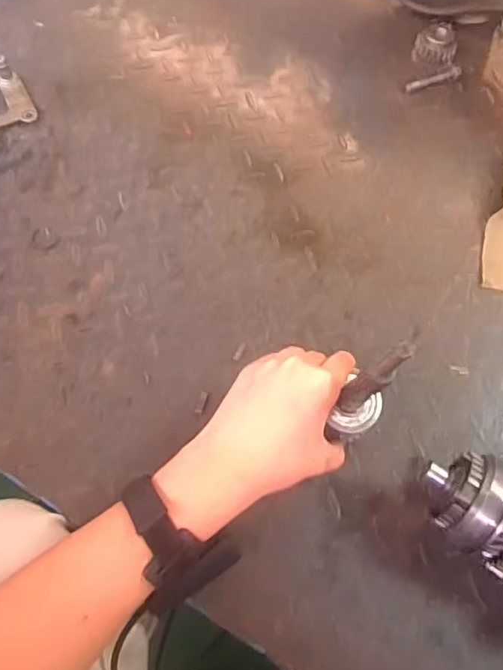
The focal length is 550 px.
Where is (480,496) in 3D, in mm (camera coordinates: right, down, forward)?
(154, 107, 378)

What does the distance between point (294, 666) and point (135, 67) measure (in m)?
0.63

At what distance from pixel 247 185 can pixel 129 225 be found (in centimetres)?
13.2

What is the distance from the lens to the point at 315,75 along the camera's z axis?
0.64 metres

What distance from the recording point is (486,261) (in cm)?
53.7

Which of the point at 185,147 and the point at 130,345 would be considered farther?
the point at 185,147

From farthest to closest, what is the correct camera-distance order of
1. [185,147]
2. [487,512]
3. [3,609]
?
[185,147] > [487,512] > [3,609]

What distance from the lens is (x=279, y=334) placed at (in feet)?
1.65

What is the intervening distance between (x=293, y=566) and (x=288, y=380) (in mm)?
148

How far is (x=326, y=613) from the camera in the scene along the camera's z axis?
41.6 cm

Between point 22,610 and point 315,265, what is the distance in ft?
1.18

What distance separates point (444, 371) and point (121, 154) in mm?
401

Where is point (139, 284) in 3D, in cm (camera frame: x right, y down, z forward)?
(-10.7, -4.9, 52.0)

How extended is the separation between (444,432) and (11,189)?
486mm

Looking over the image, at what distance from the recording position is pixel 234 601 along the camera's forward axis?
1.360 feet

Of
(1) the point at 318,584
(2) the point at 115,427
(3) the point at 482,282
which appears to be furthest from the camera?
(3) the point at 482,282

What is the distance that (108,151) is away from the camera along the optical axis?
58.4cm

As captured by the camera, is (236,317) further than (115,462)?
Yes

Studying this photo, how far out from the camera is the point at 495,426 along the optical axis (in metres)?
0.48

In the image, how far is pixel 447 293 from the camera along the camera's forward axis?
52.4 cm

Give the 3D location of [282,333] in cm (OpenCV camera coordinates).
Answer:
(2.8, -0.2, 50.3)

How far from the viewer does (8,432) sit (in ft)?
1.52
